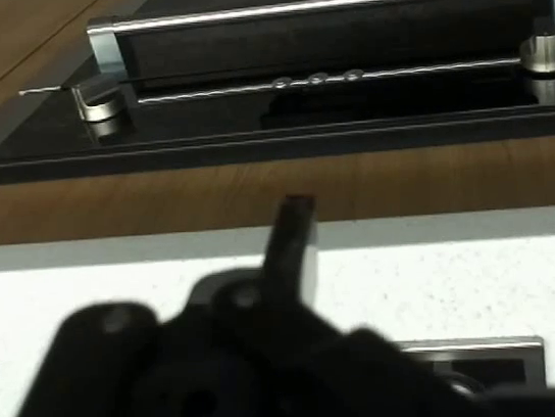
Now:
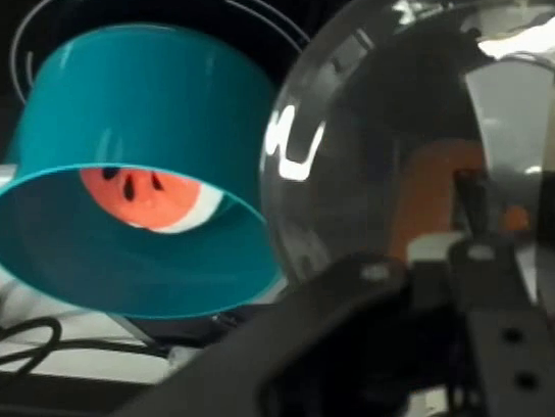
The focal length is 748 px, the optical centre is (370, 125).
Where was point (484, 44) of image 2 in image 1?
out of view
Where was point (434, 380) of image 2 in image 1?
on the gripper
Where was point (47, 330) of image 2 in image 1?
out of view
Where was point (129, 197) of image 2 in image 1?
out of view
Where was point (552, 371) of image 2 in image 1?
on the gripper
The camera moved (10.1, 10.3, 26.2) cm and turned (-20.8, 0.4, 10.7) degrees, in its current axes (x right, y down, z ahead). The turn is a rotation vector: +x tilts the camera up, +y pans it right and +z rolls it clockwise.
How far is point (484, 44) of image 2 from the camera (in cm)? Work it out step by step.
Match in image 1: out of view, so can't triangulate
Depth by eye ~ 17.0 cm
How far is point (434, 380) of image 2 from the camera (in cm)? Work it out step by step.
Match in image 1: it moves with the camera, so can't triangulate
Depth by eye ~ 12.5 cm
